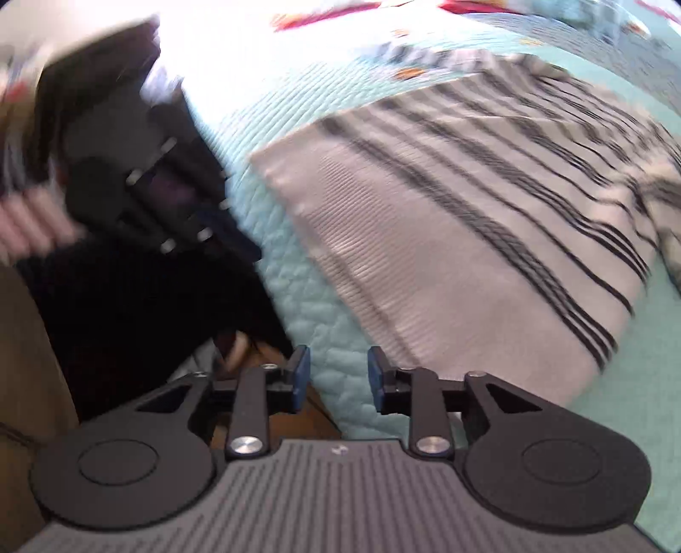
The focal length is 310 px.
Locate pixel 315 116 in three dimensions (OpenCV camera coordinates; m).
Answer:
(-0.035, -0.215, 0.388)

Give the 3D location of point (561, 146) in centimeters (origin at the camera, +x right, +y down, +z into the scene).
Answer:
(24.0, -14.2, 26.3)

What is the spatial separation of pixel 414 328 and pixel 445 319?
0.019 meters

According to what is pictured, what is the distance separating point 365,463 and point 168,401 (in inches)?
2.26

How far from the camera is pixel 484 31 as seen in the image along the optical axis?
2.159 feet

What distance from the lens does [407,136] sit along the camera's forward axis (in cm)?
30.1

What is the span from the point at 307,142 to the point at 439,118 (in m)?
0.149

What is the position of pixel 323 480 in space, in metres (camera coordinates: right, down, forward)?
(-0.003, 0.036, 0.047)

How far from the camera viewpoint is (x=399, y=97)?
1.167 ft

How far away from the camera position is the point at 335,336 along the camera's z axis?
20.5 cm

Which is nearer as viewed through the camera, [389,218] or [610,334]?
[610,334]

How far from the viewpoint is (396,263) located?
0.213m

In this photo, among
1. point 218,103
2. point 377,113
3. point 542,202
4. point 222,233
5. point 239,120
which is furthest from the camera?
point 218,103

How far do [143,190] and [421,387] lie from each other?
0.544 ft

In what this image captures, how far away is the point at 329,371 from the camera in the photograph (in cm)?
19.3

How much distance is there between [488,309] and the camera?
0.173 m

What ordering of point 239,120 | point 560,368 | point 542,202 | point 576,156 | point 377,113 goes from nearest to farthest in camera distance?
point 560,368 < point 542,202 < point 576,156 < point 377,113 < point 239,120

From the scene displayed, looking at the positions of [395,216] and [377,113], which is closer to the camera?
[395,216]

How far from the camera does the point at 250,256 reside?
7.88 inches

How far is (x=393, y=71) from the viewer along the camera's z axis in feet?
1.558

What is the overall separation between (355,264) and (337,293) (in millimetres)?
24

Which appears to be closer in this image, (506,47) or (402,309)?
(402,309)

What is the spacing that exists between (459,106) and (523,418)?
377 millimetres
